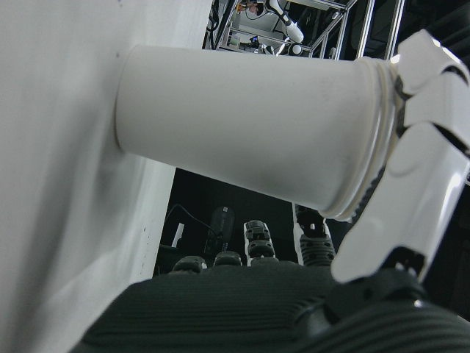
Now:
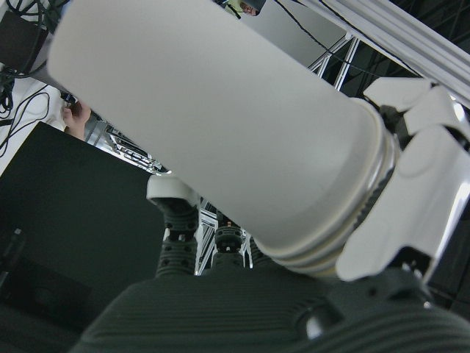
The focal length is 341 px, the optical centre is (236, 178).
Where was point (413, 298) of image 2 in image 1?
on the gripper
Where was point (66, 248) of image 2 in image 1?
[267, 214]
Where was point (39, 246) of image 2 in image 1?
[246, 217]
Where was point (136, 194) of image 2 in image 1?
hidden
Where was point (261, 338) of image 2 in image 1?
on the gripper
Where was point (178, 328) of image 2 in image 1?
on the gripper
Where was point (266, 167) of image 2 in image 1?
out of view
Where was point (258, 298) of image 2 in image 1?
on the gripper
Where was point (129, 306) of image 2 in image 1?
on the gripper
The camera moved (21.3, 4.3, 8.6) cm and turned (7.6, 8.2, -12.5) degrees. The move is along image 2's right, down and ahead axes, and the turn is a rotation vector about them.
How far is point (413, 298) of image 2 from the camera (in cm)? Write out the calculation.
Match in image 1: it moves with the camera, so can't triangulate
Depth ~ 6.6 cm
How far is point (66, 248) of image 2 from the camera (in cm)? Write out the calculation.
Match in image 1: (267, 214)
Lens distortion: small
With the camera's turn undone = (267, 214) rotated by (-7.6, -8.2, 12.5) degrees = (205, 261)
Shift in x = 205 - 66 = 139 px
Pixels from centre = 205 - 236 = -31 px
Depth = (focal length * move right - pixels from centre * move ahead) / shift = (341 * 21.3 - (-31) * 8.6) / 139 = (7263.3 - (-266.6)) / 139 = 7529.9 / 139 = 54.2 cm
